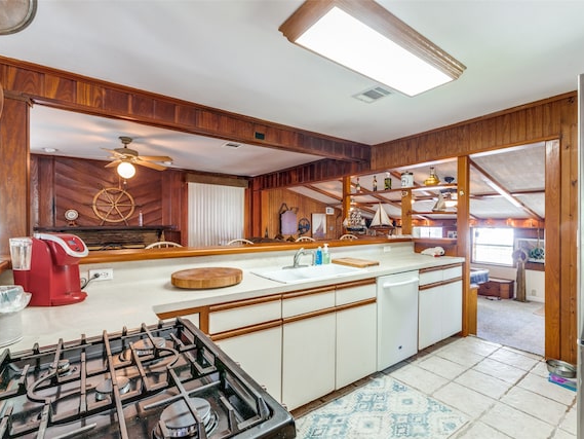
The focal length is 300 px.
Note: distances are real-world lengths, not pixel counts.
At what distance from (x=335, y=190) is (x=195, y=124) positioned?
4.57 metres

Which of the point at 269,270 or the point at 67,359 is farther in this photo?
the point at 269,270

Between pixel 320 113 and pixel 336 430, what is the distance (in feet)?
8.55

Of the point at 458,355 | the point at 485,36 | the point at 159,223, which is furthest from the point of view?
the point at 159,223

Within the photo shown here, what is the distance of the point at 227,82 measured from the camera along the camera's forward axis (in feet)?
7.69

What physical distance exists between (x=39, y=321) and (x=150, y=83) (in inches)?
74.2

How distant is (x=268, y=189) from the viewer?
6567mm

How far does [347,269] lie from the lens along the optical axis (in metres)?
2.49

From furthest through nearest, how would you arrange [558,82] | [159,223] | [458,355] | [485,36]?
[159,223] → [458,355] → [558,82] → [485,36]

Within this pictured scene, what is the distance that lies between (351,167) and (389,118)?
1.39 metres

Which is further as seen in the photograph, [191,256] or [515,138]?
[515,138]

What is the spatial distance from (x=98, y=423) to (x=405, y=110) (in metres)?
3.04

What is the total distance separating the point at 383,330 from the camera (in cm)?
233

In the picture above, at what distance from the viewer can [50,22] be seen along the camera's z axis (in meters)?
1.67

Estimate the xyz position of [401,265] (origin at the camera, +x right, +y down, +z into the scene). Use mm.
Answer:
(963, 403, 2553)

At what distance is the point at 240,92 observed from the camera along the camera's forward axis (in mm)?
2501

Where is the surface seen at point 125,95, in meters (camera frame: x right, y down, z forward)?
(-1.35, -1.01, 2.48)

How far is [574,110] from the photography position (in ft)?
7.68

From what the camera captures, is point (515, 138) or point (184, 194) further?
point (184, 194)

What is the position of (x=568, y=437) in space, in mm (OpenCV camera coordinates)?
(1572, 1237, 1626)

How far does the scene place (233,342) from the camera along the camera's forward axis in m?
1.63

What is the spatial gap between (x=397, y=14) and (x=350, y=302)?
1.78m

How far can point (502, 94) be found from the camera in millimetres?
2426
